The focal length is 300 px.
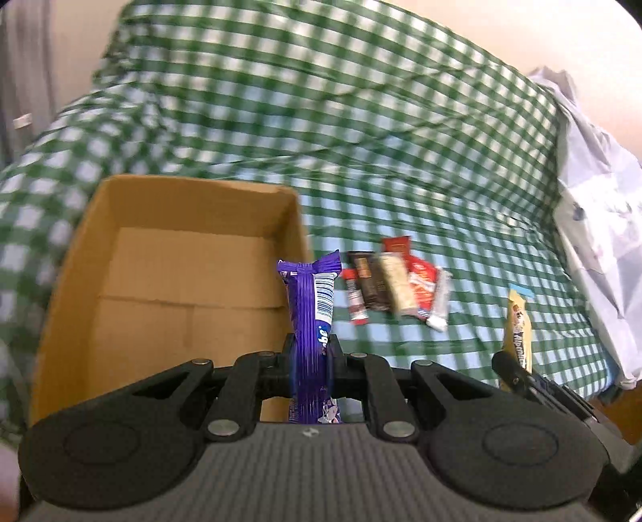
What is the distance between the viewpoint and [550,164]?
0.710 metres

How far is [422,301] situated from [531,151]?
655mm

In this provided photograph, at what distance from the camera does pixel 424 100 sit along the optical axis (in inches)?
22.88

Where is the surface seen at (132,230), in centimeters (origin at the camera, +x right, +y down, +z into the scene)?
(-28.4, -6.0, 40.6)

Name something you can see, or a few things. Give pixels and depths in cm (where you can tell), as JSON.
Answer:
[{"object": "cardboard box", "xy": [181, 201], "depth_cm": 39.4}, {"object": "pale crumpled sheet", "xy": [594, 193]}, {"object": "purple bar", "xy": [309, 321], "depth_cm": 14.2}]

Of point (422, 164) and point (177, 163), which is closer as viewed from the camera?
point (177, 163)

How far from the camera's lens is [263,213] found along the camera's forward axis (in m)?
0.430

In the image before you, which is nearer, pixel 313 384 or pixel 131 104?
pixel 313 384

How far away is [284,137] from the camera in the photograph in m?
0.599

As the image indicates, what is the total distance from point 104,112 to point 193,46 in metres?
0.231

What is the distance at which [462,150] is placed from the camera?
663 millimetres

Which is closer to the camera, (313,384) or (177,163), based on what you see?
(313,384)

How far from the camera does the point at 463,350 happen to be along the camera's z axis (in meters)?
0.465

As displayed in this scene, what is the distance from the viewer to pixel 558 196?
29.77 inches

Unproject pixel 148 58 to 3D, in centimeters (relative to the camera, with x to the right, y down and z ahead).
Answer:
(-35.3, -44.9, 44.8)

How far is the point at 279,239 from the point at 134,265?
22.5 centimetres

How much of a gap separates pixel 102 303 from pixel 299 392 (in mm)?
340

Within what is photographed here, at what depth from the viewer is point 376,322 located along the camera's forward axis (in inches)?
18.29
